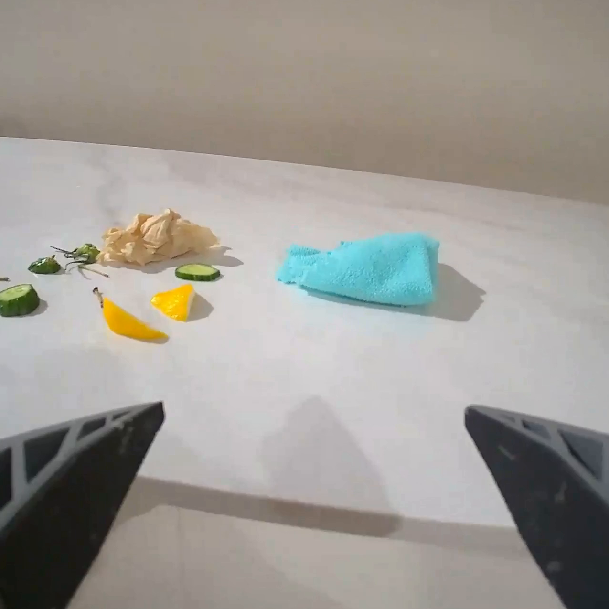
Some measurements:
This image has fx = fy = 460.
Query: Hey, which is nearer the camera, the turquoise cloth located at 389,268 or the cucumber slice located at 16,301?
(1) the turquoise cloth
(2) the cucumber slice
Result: (2)
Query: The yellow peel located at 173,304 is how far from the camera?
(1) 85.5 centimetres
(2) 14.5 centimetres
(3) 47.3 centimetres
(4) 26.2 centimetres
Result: (4)
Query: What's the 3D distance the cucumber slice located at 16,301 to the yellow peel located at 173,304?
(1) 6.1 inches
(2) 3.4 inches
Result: (2)
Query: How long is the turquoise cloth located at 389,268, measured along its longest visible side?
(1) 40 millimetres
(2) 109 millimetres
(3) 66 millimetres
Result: (2)
